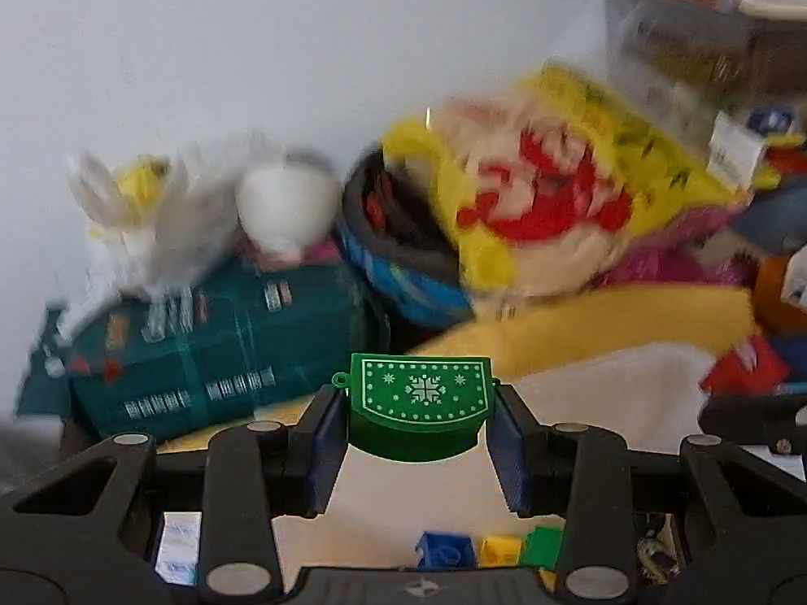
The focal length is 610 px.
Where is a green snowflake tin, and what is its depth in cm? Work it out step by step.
Position in the image: (421, 401)
Edges: (416, 463), (419, 358)
Size in the image = sqrt((419 - 416)**2 + (463 - 358)**2) = 105 px
Physical size ~ 2.6 cm
Distance = focal length * physical size / size in the image = 610 * 2.6 / 105 = 15.1 cm
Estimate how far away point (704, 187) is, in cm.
46.5
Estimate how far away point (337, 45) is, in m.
0.568
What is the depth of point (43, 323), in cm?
57.2
